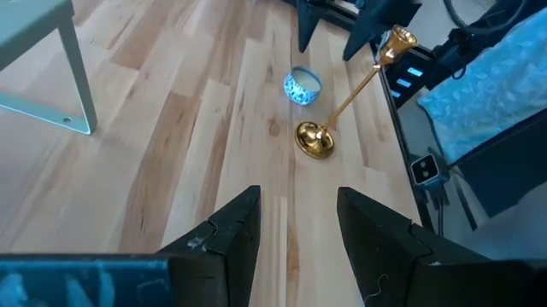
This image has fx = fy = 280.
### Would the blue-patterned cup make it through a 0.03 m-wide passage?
no

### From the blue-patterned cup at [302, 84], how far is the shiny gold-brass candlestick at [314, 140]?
0.100 m

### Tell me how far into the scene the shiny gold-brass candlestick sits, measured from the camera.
0.417 m

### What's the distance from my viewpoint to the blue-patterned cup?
0.453 m

